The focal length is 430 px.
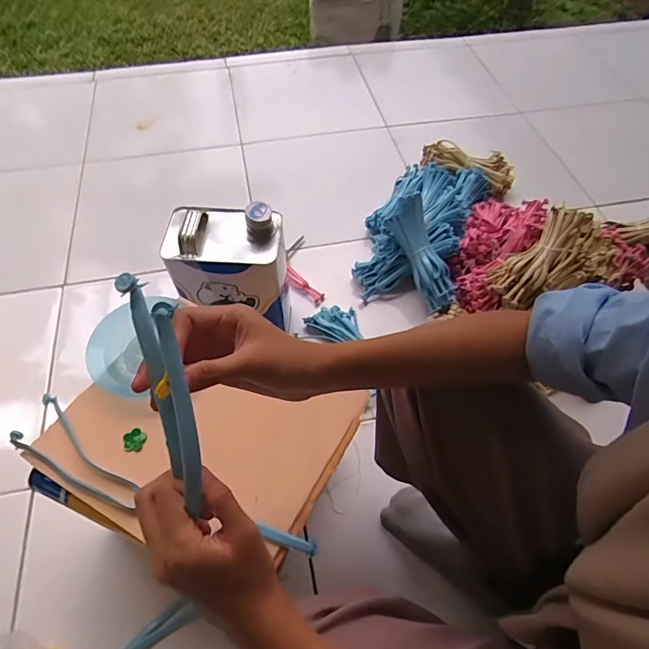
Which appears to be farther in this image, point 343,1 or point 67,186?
point 343,1

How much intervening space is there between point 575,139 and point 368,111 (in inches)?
24.04

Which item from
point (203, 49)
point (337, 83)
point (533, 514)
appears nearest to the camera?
point (533, 514)

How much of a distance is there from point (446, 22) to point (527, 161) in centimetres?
105.4

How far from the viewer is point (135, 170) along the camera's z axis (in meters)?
1.073

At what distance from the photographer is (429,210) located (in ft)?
2.788

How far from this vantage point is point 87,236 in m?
1.178

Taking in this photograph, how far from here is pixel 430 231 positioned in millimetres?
819

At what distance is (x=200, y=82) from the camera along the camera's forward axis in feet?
4.214

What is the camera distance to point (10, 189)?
3.340 feet

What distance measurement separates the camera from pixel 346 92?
1.372 metres

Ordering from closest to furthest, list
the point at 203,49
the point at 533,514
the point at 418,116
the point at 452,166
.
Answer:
the point at 533,514 < the point at 452,166 < the point at 418,116 < the point at 203,49

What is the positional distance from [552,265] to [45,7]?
2.314 metres

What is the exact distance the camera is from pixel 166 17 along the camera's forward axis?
6.412 ft

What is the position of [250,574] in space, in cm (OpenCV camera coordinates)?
(-4.6, 15.8, 27.2)

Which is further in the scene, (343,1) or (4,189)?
(343,1)

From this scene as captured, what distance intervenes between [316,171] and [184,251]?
1.874 ft

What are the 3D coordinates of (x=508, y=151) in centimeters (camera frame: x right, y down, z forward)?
(51.9, -49.1, 122.1)

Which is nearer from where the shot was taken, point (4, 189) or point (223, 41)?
point (4, 189)

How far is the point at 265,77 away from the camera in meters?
1.303

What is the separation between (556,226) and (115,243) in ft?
3.596

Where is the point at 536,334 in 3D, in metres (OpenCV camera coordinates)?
(0.169, 0.008, 0.343)

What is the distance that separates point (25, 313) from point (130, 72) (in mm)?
837
